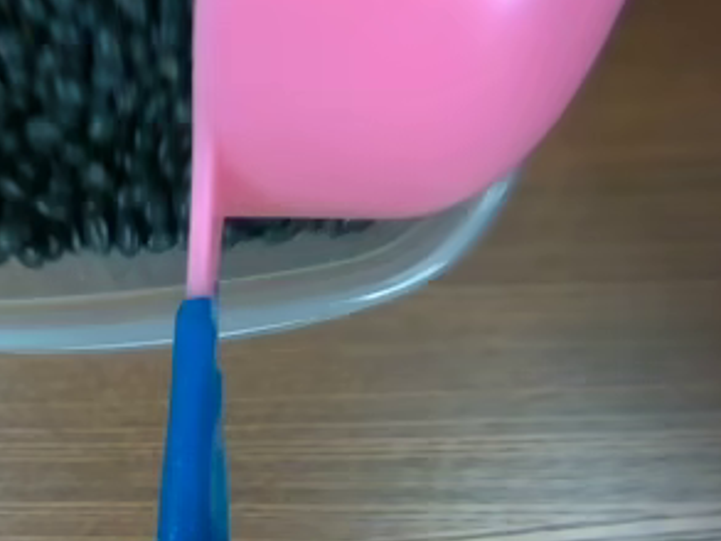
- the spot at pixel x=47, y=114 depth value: 182 millimeters.
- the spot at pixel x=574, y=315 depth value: 273 millimeters.
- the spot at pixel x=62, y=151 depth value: 186 millimeters.
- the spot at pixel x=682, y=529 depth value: 298 millimeters.
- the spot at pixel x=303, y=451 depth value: 261 millimeters.
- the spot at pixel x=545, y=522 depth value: 286 millimeters.
